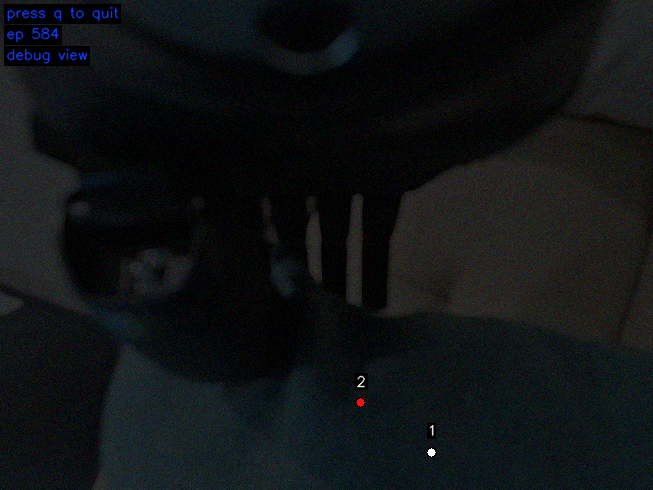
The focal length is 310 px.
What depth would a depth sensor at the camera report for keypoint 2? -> 3.1 in
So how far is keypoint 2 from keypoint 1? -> 0.8 in
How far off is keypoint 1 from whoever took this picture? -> 2.9 in
